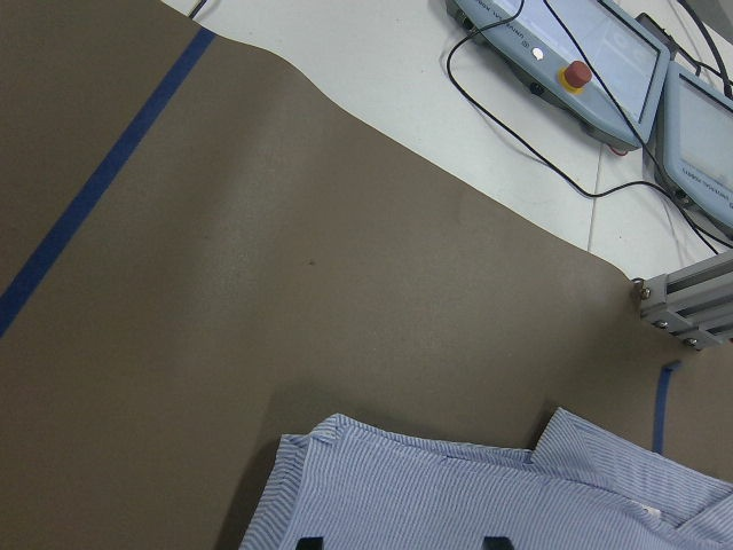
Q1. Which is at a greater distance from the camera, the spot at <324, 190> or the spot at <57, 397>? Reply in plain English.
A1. It would be the spot at <324, 190>.

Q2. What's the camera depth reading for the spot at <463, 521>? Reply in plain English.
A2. The camera is 0.298m from the spot at <463, 521>.

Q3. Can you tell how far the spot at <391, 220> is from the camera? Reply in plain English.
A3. I'd estimate 0.351m.

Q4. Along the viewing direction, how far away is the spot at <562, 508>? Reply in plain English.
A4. Somewhere near 0.326m.

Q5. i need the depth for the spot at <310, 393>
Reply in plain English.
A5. The camera is 0.288m from the spot at <310, 393>.

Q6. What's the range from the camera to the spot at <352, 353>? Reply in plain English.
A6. Roughly 0.306m from the viewpoint.

